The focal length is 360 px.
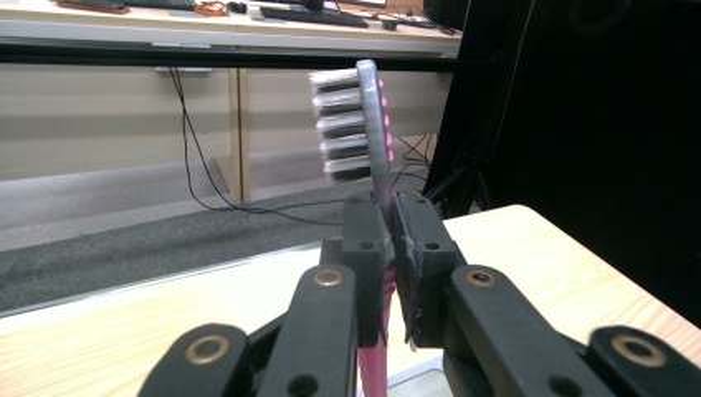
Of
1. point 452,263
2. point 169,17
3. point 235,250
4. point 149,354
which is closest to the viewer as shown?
point 452,263

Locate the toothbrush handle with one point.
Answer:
(374, 368)

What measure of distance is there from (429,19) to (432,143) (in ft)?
2.303

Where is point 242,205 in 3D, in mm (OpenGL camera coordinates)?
(-487, -32, -1610)

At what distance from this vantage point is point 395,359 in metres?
0.344

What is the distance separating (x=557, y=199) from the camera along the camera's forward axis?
127.8 cm

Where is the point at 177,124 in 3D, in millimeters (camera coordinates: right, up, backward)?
(-623, 266, -1287)

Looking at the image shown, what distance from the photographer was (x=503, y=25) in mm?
1263

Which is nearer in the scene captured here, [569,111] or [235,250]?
[569,111]

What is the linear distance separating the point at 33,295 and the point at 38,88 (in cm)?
63.0

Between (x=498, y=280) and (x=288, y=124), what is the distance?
1.506 metres

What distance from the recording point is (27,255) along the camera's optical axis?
1.223 meters

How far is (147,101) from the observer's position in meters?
1.196

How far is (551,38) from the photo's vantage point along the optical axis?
1214mm

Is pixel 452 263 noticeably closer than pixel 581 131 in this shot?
Yes

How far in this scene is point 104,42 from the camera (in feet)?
2.805

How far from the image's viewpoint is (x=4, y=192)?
1.419m

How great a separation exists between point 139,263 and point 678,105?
5.595ft
